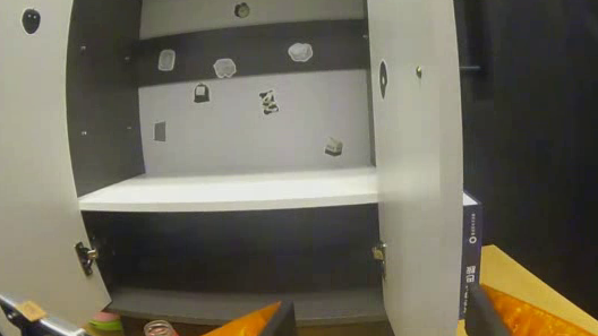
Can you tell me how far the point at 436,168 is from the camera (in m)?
0.231

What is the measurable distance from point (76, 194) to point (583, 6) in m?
1.321

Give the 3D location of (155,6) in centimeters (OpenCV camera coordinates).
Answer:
(-34.6, -40.3, 70.2)

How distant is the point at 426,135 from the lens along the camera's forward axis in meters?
0.250

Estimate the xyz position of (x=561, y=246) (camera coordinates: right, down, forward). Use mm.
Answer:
(820, 306, 905)

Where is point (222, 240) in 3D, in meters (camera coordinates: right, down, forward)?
(-0.190, 0.199, 0.853)

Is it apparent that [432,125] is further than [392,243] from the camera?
No

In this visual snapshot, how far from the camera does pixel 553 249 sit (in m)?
0.914

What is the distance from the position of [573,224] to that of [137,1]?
1.399 metres

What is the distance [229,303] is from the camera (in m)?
0.642

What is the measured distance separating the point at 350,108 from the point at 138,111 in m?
0.469

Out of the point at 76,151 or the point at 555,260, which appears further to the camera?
the point at 555,260

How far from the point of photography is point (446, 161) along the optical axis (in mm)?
224

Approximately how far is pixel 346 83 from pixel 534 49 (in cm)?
59.1

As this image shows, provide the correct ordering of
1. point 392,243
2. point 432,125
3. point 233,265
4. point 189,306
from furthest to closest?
point 233,265, point 189,306, point 392,243, point 432,125

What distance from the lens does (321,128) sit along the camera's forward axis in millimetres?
741

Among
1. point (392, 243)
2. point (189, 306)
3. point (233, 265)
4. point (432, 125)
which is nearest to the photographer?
point (432, 125)

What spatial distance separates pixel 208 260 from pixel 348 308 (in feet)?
1.171

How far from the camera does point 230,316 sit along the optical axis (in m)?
0.602

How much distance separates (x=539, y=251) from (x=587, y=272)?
196mm

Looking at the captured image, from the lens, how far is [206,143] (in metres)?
0.760

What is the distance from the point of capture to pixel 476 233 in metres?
0.601

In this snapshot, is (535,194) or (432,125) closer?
(432,125)
